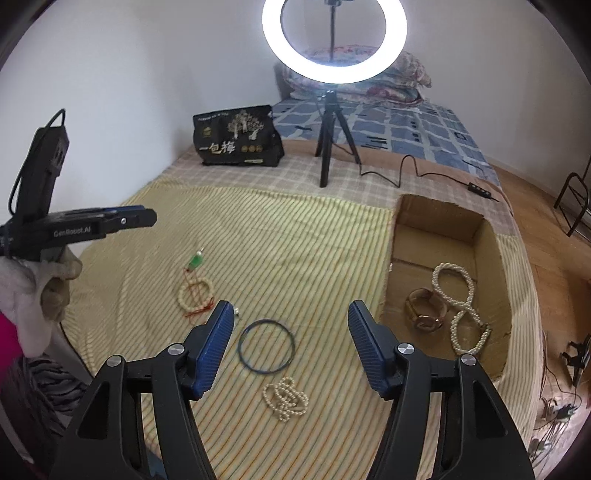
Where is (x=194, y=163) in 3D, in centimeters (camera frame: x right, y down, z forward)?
(-28.6, -24.4, 60.1)

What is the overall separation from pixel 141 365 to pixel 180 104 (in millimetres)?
767

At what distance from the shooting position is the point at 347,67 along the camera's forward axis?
303mm

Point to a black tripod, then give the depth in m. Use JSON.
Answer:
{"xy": [329, 148], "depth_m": 0.432}

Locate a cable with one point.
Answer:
(417,175)

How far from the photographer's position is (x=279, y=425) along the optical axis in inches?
7.48

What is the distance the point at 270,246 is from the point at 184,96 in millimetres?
613

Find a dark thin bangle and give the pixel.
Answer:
(267, 346)

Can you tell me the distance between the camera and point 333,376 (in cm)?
22.3

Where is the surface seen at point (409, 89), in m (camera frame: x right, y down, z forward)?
(0.569, -0.744, 0.787)

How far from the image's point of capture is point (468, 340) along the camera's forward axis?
0.680 feet

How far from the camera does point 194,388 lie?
0.199 ft

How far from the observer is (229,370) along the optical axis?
237mm

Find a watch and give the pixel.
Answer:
(425, 314)

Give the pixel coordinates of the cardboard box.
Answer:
[491, 266]

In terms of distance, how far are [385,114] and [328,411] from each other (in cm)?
107.3

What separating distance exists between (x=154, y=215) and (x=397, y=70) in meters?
1.11

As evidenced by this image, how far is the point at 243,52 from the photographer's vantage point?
2.289ft

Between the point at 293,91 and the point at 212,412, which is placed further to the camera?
the point at 293,91

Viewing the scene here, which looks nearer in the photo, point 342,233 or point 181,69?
point 342,233

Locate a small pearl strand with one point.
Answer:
(285, 399)

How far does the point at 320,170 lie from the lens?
19.60 inches
